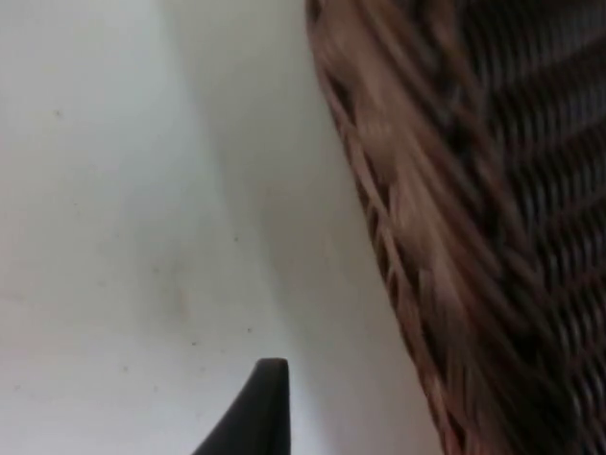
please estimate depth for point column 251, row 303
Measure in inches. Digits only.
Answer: 6.0
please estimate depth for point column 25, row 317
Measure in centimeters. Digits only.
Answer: 12.9
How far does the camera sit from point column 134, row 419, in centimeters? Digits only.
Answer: 13.8
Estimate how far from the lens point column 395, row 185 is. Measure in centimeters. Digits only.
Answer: 12.0
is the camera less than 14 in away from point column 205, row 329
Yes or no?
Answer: Yes
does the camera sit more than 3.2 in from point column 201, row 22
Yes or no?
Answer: Yes
